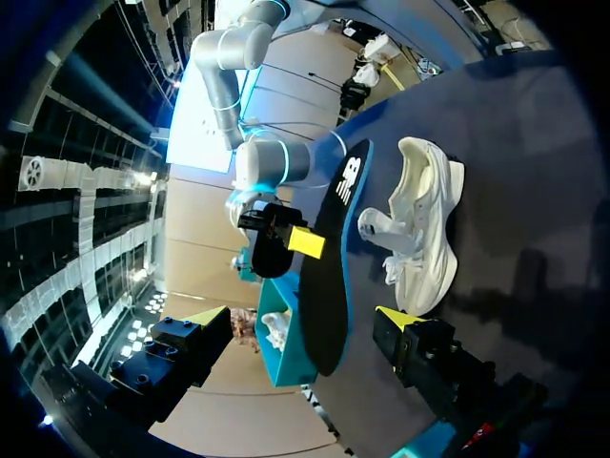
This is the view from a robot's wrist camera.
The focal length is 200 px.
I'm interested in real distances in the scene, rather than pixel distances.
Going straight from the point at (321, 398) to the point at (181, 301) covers 2.66 m.
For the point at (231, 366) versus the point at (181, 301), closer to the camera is the point at (231, 366).
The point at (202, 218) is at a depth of 2.18 m.
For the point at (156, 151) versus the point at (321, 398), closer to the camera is the point at (321, 398).
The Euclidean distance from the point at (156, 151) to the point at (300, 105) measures 4.79 m.
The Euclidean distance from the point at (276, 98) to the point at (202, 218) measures 1.66 m.
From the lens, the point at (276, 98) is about 1.95 m away.
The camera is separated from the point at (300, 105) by 2.06 m.
